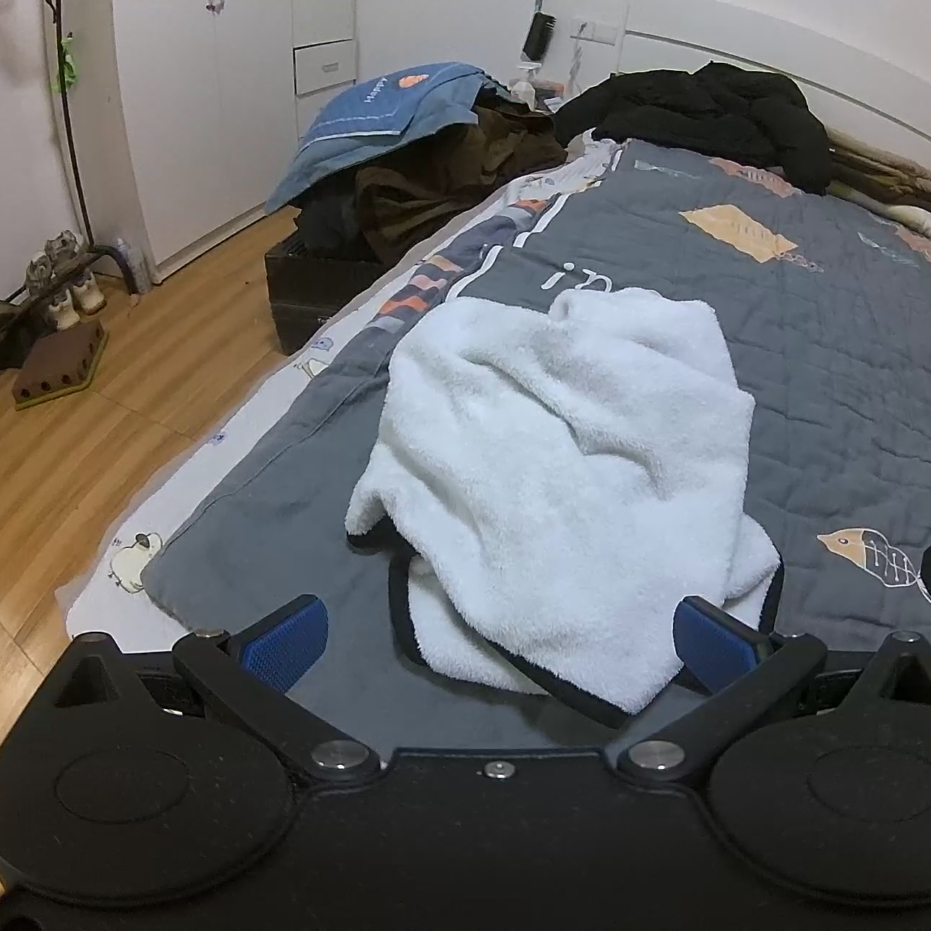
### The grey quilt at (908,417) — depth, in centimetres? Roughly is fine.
Roughly 50 centimetres.

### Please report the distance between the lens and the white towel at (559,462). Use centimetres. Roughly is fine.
It's roughly 29 centimetres from the lens.

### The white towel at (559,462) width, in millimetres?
About 252 millimetres.

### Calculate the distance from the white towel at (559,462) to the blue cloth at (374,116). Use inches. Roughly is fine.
Close to 35 inches.

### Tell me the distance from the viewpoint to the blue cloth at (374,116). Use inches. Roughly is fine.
It's 33 inches away.

